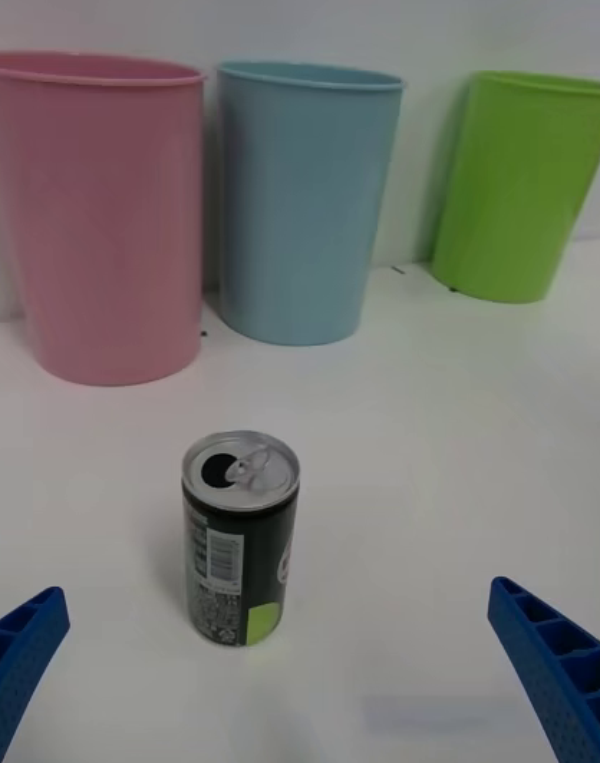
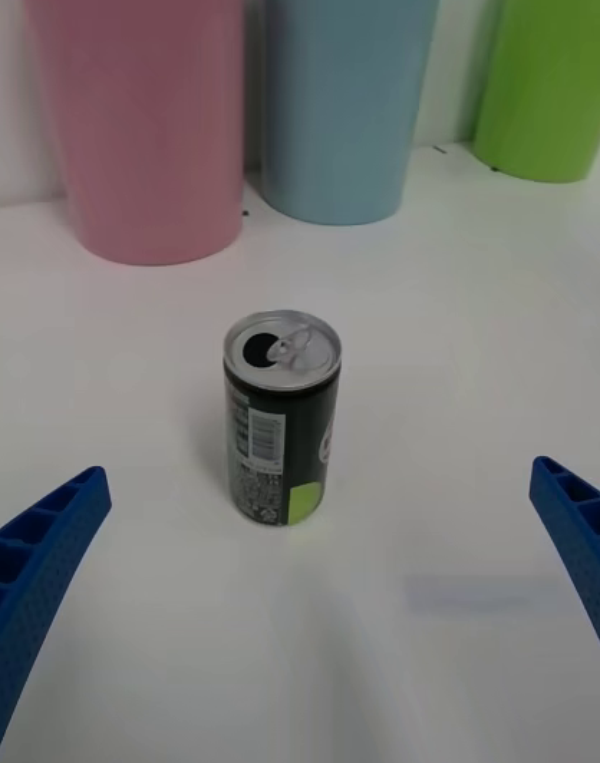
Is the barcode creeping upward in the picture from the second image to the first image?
No
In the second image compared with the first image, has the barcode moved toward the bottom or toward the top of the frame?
Toward the top
